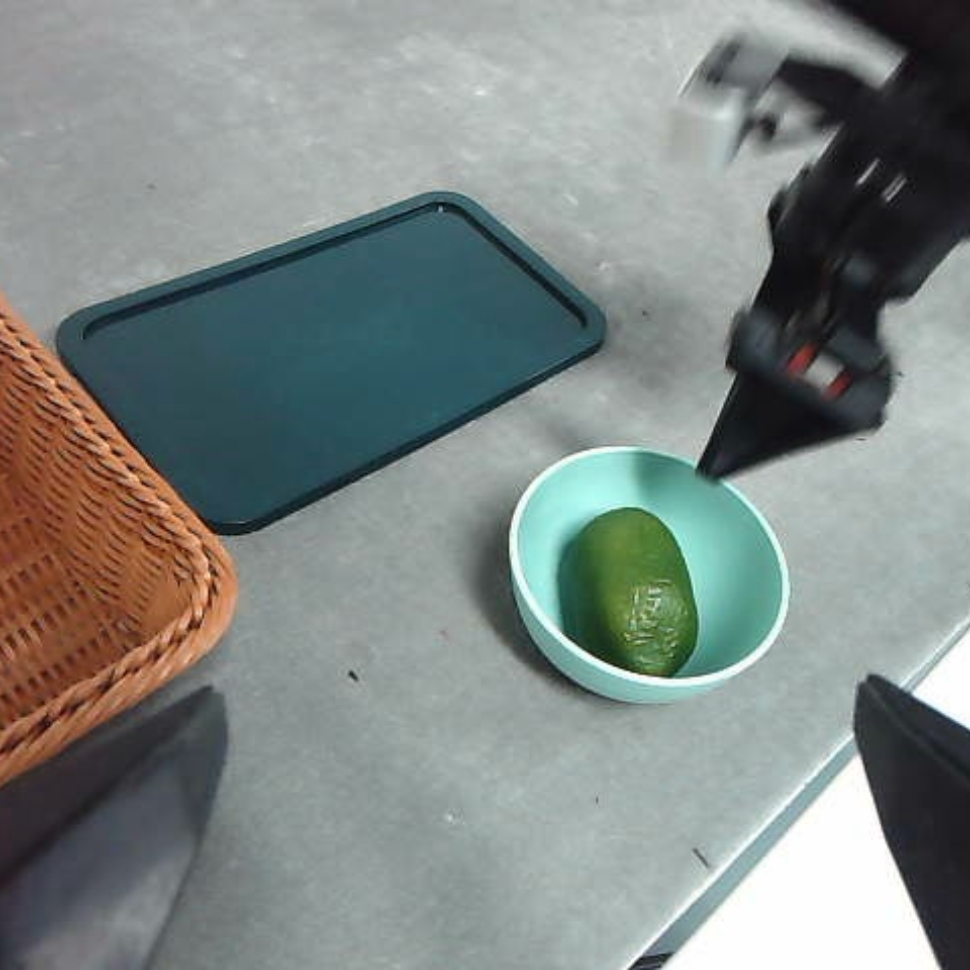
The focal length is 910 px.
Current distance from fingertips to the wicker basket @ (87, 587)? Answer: 312 mm
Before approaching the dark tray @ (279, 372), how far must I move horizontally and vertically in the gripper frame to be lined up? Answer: left 138 mm, down 40 mm
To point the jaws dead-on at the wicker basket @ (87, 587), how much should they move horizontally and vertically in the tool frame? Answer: left 186 mm, down 98 mm
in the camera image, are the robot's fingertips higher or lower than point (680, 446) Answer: lower
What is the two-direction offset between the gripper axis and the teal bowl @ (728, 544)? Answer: right 82 mm, down 100 mm
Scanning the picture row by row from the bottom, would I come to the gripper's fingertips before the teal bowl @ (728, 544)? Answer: yes
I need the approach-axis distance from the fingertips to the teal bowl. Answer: 276 mm
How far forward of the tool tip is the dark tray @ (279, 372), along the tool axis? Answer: 359 mm
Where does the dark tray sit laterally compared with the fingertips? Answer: left 138 mm
